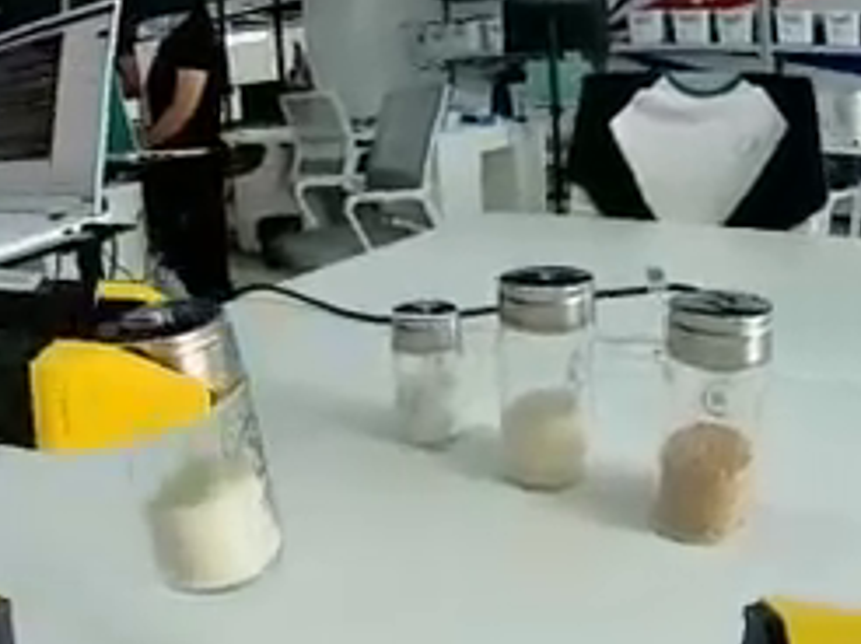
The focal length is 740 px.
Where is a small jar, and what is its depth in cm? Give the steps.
Position in the image: (544, 299)
Opposite edges: (502, 378), (589, 378)
Size in the image = 589 − 502 = 87 px
True size ≈ 4.9 cm
Distance = focal length × true size ÷ size in the image = 740 × 4.9 ÷ 87 = 41.7 cm
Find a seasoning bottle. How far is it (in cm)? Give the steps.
Position in the image: (428, 330)
Opposite edges: (428, 299), (428, 446)
Size in the image = 446 − 299 = 147 px
True size ≈ 9.5 cm
Distance = focal length × true size ÷ size in the image = 740 × 9.5 ÷ 147 = 47.8 cm
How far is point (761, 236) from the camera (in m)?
1.005
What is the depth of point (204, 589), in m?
0.217
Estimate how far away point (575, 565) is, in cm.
33.4
